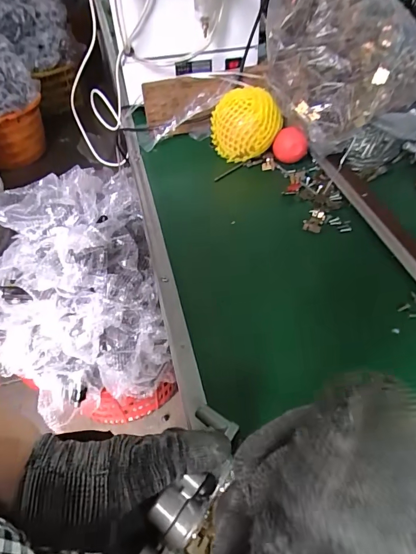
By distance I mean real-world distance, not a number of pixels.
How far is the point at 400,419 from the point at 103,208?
806 mm

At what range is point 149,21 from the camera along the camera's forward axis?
1.976 feet

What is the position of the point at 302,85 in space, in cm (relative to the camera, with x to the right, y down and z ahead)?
(13.2, -26.8, 55.2)

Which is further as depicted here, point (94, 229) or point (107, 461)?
point (94, 229)

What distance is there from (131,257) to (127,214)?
4.91 inches

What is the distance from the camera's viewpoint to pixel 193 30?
23.96 inches

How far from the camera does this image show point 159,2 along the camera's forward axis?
1.925 ft

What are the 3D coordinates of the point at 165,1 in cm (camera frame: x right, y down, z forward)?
(-6.5, -41.0, 58.1)

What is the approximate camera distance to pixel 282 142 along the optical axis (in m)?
0.566

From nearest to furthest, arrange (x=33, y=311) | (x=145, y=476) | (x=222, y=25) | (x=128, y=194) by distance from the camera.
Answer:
(x=145, y=476) → (x=222, y=25) → (x=33, y=311) → (x=128, y=194)

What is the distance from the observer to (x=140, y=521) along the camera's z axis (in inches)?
9.86

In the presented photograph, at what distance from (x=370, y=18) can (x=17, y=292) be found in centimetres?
74.1

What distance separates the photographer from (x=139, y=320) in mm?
773

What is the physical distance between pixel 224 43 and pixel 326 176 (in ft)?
0.935

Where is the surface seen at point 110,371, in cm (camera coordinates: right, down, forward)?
(-19.9, 19.4, 77.2)

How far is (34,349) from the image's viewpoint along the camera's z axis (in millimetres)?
752

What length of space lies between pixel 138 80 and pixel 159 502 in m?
0.665

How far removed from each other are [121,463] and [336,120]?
50.1 centimetres

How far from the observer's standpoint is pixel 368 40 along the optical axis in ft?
1.782

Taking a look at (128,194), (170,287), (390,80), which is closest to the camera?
(170,287)

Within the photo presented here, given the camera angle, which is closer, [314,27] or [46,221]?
[314,27]

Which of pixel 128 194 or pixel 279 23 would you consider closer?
pixel 279 23

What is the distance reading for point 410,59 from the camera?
542mm
